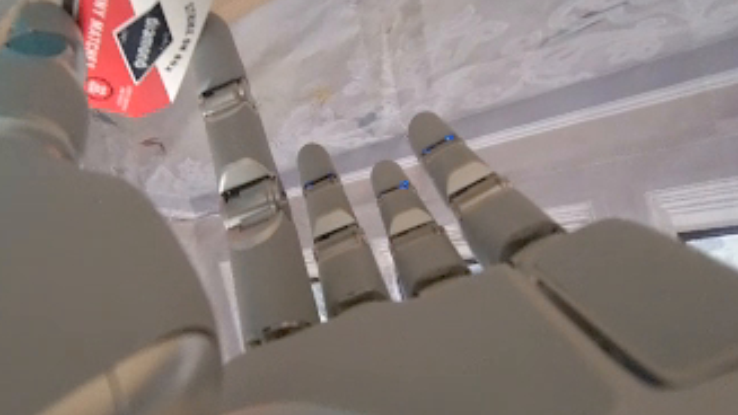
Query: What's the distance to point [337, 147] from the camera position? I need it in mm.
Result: Estimated at 526 millimetres.
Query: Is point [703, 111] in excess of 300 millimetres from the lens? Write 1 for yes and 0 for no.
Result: 1
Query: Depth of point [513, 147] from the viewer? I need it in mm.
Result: Roughly 447 millimetres from the viewpoint.
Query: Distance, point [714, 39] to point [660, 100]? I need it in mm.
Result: About 47 millimetres.
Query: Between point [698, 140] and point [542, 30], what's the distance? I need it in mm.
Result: It's about 130 millimetres.
